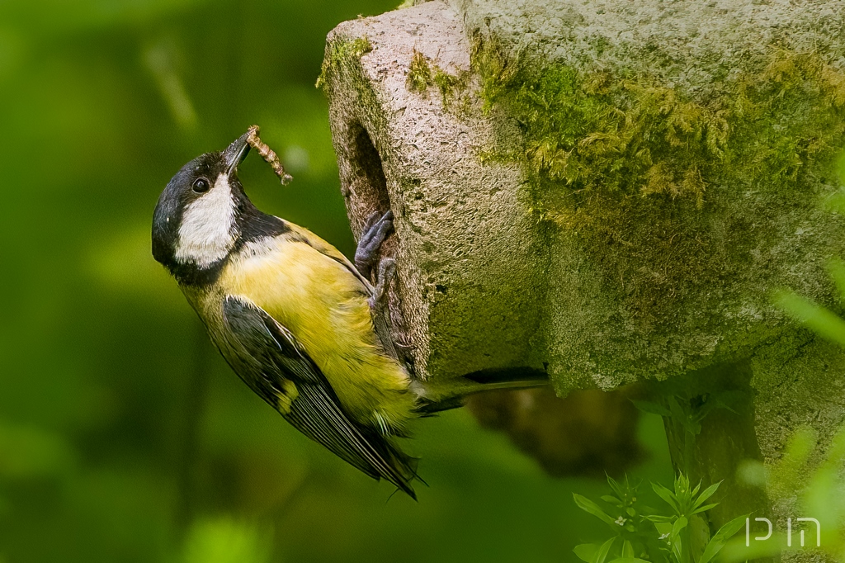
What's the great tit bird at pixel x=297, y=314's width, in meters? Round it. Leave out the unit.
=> 0.06
